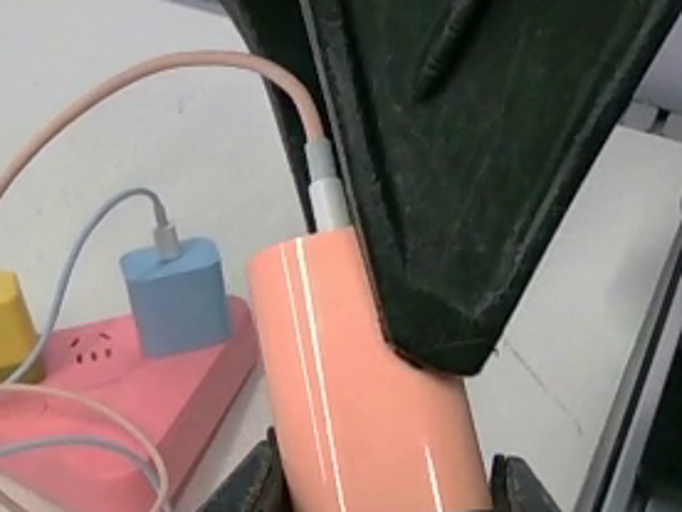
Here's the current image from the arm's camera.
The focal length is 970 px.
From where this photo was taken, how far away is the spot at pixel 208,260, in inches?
Around 17.1 inches.

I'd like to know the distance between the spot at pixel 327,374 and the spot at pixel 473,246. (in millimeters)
Around 26 millimeters.

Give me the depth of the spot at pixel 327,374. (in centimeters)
Around 12.9 centimeters.

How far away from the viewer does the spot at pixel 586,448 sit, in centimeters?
Around 45.3 centimeters.

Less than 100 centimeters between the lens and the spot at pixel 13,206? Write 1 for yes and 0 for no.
1

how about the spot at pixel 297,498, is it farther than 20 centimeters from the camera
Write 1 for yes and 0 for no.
0

